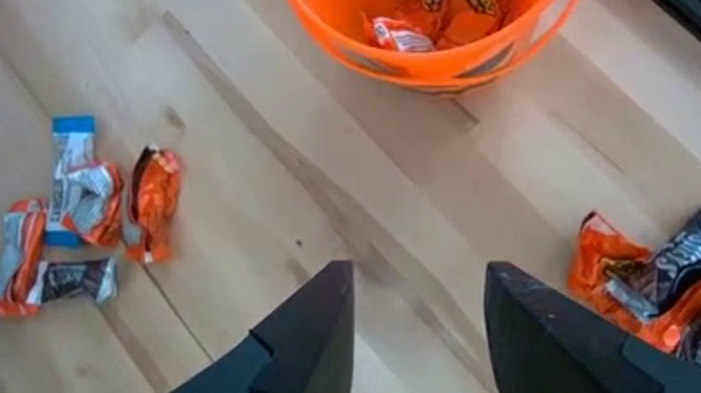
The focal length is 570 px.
Which is nearer in depth, the point at (369, 262) or the point at (415, 58)? Use a full sentence.

Between the point at (369, 262) and the point at (415, 58), the one that comes first in depth is the point at (415, 58).

Say which is nearer to the lens: the point at (450, 60) or the point at (588, 60). Use a full sentence.

Between the point at (450, 60) and the point at (588, 60), the one that comes first in depth is the point at (450, 60).

How far from the camera would you say the point at (593, 234) is in cm? No need to be exact. Use a full sentence.

In this image, the depth of the point at (593, 234) is roughly 31 cm.

What depth does the camera see the point at (100, 294) at in cm? No need to be exact. Use a full sentence.

In this image, the depth of the point at (100, 294) is roughly 38 cm.

What's the distance from my viewpoint to the point at (222, 46) in cm? No need to be exact. Use a full sentence.

In this image, the depth of the point at (222, 46) is roughly 40 cm.

